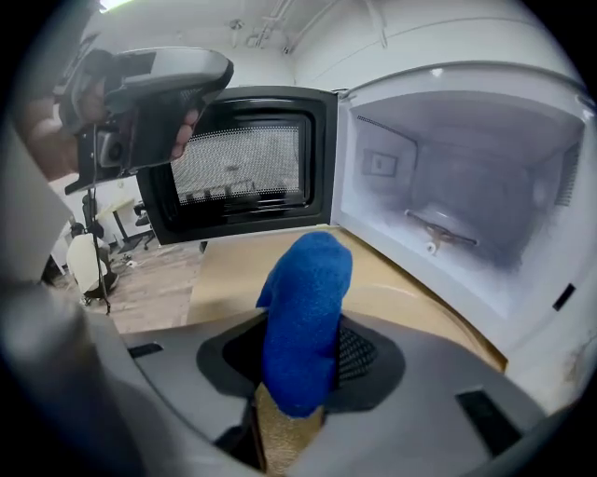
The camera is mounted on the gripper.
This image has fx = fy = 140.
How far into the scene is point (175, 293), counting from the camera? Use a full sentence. Along the camera's viewing axis, point (175, 293) is 101.8 cm out.
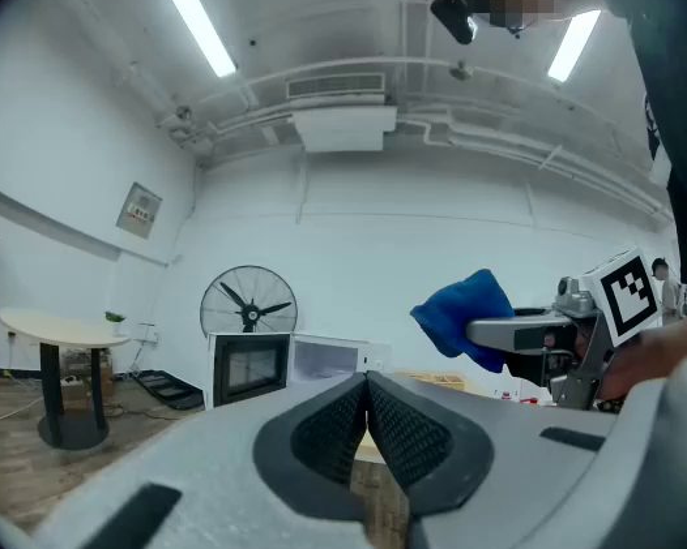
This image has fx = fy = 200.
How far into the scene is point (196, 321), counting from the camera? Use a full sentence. Along the camera's viewing axis, point (196, 321) is 201.6 cm out.
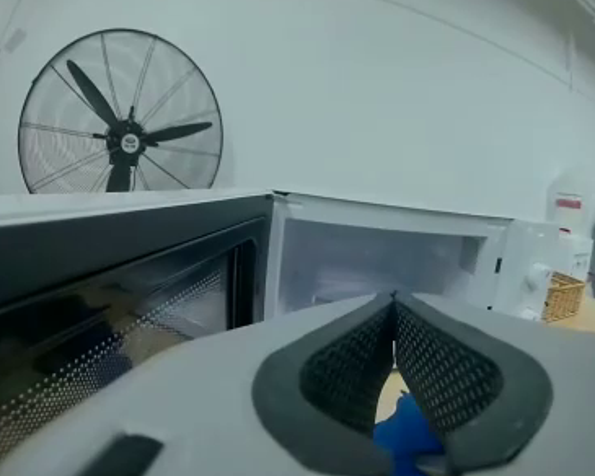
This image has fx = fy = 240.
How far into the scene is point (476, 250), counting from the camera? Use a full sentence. Along the camera's viewing axis, point (476, 250) is 30.2 cm out.
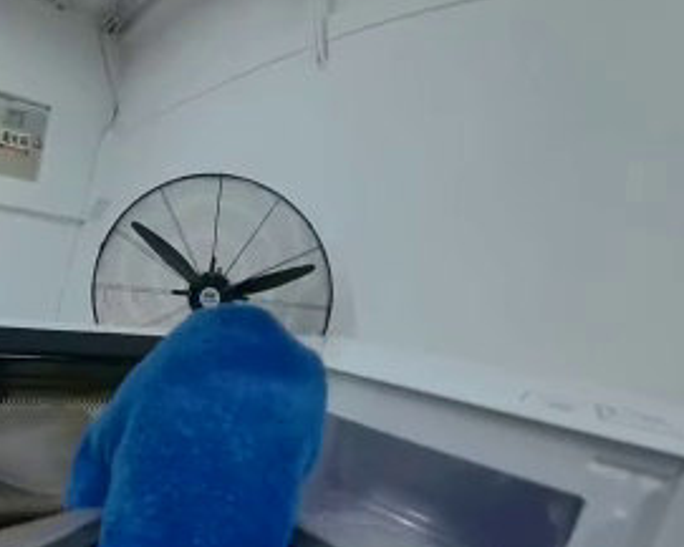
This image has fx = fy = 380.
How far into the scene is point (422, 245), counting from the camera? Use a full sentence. Along the camera's viewing axis, point (422, 245) is 124.4 cm out.
